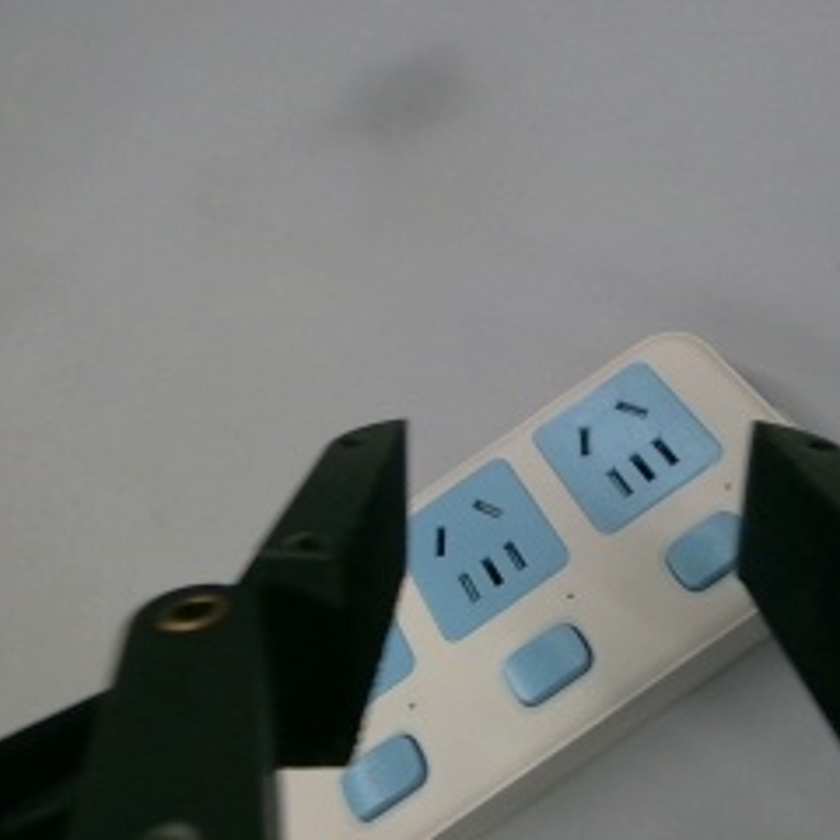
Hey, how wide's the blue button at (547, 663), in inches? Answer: 0.4
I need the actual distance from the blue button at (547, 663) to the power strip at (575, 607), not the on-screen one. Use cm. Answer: 1.3
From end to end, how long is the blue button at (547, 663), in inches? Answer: 0.7
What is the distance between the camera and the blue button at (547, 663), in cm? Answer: 15.9
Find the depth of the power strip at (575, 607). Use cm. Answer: 16.3
